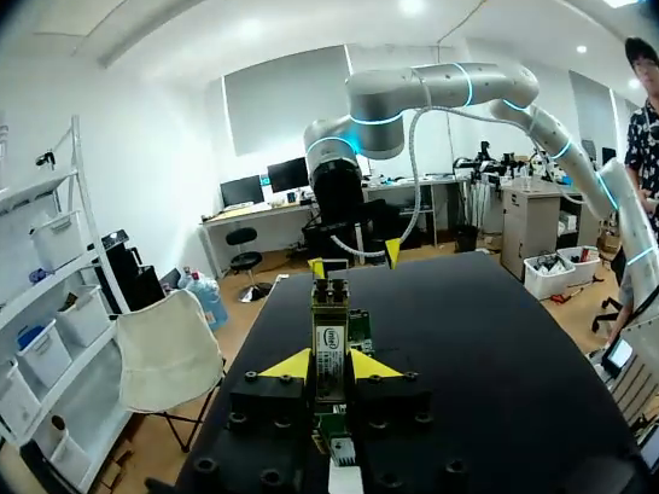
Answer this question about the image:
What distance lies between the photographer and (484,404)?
0.875 ft

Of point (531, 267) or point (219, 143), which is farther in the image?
point (219, 143)

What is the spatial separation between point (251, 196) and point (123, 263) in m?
2.03

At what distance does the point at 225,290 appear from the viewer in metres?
2.59

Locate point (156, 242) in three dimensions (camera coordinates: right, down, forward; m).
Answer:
(-1.626, -0.059, 1.988)

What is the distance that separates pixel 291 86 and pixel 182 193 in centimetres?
182.8

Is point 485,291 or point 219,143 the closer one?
point 485,291

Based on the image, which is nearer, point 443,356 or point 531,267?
point 443,356

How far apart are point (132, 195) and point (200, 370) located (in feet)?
5.61

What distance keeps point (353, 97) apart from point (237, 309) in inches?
84.88

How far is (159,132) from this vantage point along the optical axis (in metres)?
2.03

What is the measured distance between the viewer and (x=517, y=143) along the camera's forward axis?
2418mm

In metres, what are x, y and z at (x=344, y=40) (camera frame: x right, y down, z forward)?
(0.179, -2.463, 2.281)

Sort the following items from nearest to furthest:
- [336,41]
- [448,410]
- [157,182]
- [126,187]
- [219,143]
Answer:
[448,410]
[126,187]
[157,182]
[336,41]
[219,143]

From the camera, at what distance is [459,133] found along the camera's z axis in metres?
2.59

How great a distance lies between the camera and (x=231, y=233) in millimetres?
2324

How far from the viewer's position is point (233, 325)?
193.5 centimetres

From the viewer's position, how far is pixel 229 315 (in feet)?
6.86

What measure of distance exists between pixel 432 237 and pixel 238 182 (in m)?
2.51

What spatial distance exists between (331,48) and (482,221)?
271.2 cm

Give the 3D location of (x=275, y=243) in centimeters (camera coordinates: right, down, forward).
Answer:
(-71.1, -5.0, 331.8)

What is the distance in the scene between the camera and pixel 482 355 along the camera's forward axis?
35.6 cm

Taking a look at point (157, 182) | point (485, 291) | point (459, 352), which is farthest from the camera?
point (157, 182)
